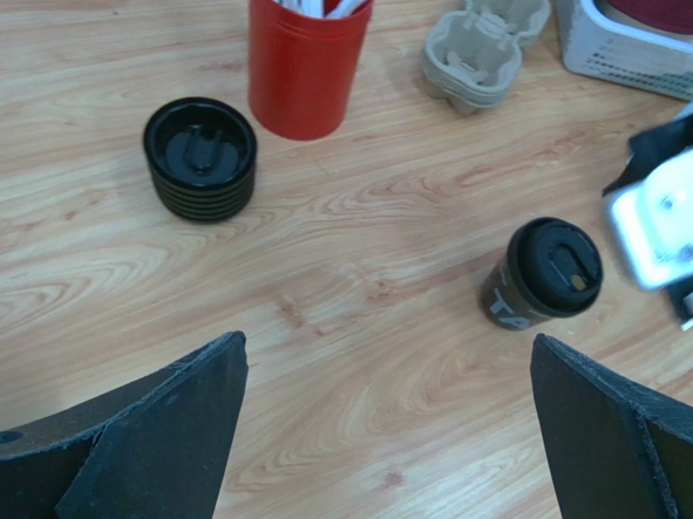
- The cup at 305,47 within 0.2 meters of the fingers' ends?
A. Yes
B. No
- B.
